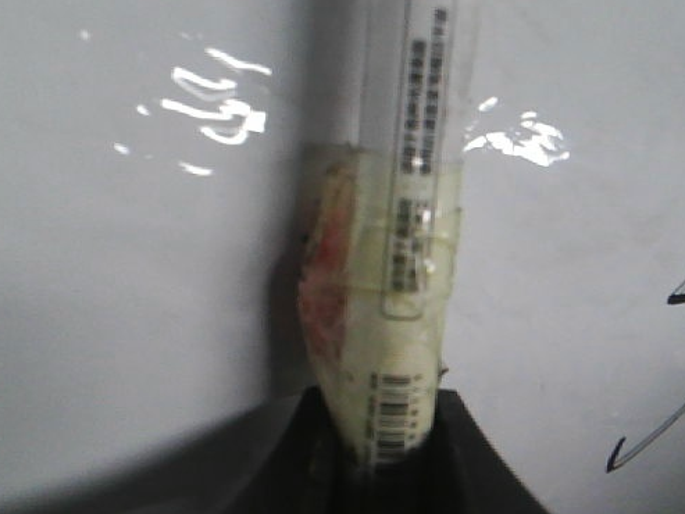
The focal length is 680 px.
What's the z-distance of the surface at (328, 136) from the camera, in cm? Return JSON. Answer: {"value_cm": 10}
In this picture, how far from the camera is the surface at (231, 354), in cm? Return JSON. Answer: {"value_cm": 11}
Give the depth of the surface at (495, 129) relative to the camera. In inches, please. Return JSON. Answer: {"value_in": 5}
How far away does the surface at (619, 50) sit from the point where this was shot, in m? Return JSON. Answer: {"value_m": 0.12}
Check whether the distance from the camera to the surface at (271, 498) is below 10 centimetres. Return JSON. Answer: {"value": true}
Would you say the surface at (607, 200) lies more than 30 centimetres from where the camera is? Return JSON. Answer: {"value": false}
